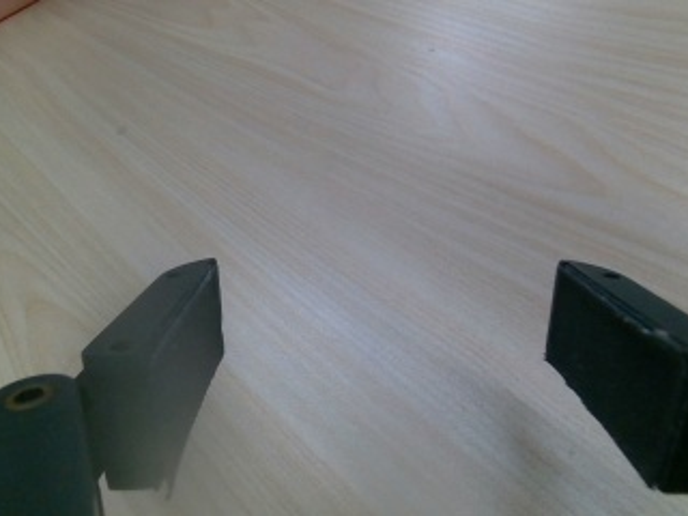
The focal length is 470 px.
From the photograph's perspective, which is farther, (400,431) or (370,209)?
(370,209)

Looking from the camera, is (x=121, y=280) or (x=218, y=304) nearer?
(x=218, y=304)

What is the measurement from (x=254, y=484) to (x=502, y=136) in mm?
156

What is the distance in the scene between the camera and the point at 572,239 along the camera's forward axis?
158 mm

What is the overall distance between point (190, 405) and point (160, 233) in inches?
4.97

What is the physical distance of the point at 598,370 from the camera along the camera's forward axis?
0.08 m

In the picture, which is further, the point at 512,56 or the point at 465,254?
the point at 512,56

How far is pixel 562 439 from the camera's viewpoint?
12.4cm

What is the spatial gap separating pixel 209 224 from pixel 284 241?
0.116 feet

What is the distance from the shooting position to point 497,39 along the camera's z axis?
226 mm

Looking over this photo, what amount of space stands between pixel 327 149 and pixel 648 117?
0.13m

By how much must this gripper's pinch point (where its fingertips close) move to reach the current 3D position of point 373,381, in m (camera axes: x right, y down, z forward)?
(0.000, 0.031, 0.030)

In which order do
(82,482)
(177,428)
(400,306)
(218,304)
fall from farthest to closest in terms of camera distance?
(400,306), (218,304), (177,428), (82,482)

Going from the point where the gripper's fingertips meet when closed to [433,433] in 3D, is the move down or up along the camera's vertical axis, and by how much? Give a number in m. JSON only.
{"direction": "down", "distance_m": 0.043}

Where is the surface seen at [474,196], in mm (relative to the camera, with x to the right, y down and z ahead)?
(49, -23, 176)

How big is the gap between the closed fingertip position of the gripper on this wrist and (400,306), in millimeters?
45

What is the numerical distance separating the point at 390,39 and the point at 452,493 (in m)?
0.21

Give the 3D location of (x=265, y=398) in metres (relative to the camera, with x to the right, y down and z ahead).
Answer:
(-0.024, 0.044, 0.145)

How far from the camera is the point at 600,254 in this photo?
0.15 meters

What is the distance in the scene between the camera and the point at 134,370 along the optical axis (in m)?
0.06

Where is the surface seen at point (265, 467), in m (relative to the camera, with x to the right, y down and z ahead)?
(-0.022, 0.060, 0.133)

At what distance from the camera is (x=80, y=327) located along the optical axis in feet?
0.57

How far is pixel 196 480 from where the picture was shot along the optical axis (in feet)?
0.44

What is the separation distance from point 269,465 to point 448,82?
17.6 cm

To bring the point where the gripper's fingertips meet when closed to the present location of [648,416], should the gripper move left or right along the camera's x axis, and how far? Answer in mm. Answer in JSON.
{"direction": "right", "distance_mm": 38}

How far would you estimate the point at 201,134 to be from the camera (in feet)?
0.74

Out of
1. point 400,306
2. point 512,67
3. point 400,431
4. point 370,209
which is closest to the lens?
point 400,431
